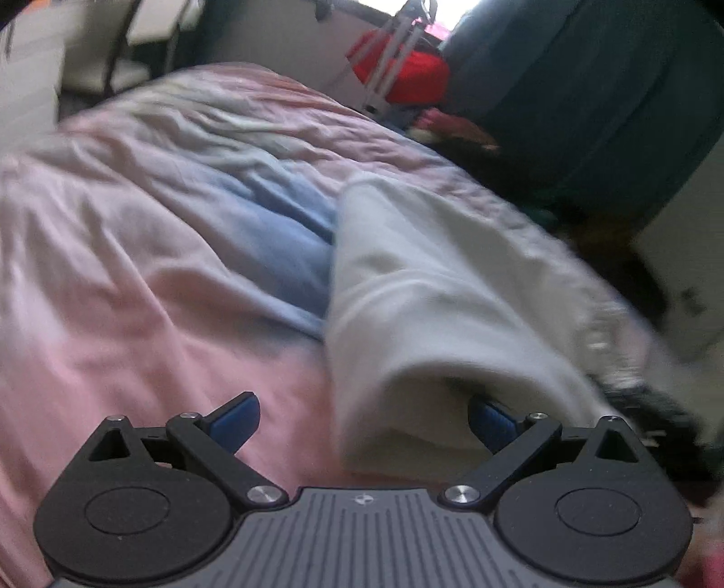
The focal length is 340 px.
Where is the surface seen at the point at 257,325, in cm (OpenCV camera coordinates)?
(-7.5, 1.0, 22.3)

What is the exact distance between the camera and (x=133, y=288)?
182 mm

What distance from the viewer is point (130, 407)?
0.474ft

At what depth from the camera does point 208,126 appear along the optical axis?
1.161 ft

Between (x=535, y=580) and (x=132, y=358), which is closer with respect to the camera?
(x=535, y=580)

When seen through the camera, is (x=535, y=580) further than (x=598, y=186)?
No

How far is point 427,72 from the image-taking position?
1.047 meters

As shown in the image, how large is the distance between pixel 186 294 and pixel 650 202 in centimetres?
225.2

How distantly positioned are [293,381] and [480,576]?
18.0 centimetres

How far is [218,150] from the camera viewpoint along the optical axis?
1.112 ft

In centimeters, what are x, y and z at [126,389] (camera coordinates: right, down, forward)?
(-13.2, 4.3, 14.9)

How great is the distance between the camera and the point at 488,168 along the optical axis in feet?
3.574

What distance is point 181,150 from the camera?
0.311 m

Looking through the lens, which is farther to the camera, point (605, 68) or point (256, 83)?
point (605, 68)

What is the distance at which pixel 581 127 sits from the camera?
1.249 metres

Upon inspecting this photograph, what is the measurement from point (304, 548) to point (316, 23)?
182.4cm

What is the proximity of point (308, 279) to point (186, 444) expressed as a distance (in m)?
0.202
